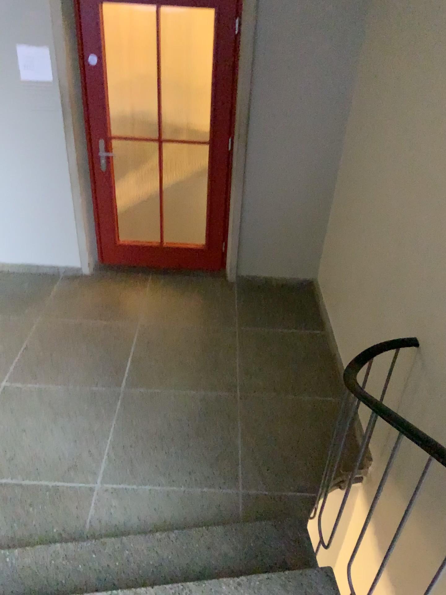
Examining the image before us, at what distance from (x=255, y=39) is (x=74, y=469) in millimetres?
2828

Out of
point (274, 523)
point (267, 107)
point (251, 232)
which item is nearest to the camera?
point (274, 523)

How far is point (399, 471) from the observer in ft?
7.48

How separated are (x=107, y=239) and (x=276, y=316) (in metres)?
1.55

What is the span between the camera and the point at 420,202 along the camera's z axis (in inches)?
86.4

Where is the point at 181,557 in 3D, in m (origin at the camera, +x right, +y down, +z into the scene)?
(-0.17, 1.12, 2.07)

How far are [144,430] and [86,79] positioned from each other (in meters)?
2.43

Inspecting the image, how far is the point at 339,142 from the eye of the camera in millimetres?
3557

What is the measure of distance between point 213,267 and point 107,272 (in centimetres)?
91

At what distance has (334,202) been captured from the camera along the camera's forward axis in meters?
3.74

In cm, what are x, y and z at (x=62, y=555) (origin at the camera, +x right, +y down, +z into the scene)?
(-67, 111, 207)

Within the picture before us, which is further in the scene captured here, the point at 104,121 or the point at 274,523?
the point at 104,121

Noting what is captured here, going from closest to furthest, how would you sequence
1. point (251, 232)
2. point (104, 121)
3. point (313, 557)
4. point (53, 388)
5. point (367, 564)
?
point (313, 557), point (367, 564), point (53, 388), point (104, 121), point (251, 232)

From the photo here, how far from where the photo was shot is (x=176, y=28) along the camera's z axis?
3.33 m

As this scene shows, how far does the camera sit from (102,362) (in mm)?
3271

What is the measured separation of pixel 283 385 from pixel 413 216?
4.61ft

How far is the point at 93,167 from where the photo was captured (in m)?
3.84

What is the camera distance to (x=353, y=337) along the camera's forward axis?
123 inches

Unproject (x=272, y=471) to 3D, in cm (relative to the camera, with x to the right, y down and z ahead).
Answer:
(26, 95, 261)

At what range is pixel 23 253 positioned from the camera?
13.4 feet

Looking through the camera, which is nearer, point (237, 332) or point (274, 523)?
point (274, 523)

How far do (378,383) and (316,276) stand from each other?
1.91 meters

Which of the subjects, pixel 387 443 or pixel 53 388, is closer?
pixel 387 443
